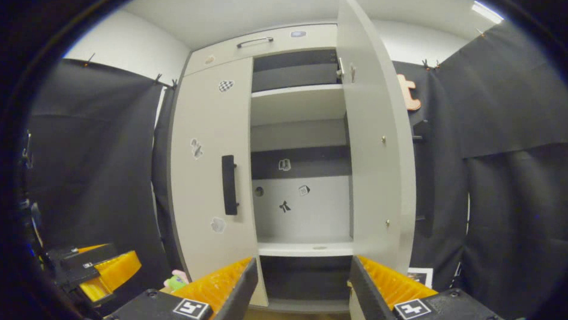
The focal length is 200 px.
camera-to-point at x=307, y=128 distance: 68.4 cm.
the point at x=305, y=190 / the point at x=307, y=128 distance: 25.2 cm.
relative depth the point at x=283, y=131 wrt the point at x=358, y=45: 48.0 cm.
the point at x=172, y=109 distance from the point at x=283, y=131: 40.3 cm.
camera range to the point at x=445, y=84: 76.7 cm.
the point at x=305, y=190 distance from viewpoint: 67.1 cm.
farthest of the point at x=172, y=109 and the point at x=293, y=201: The point at x=293, y=201.
distance the point at x=358, y=45 to the point at x=445, y=84: 105.7 cm.
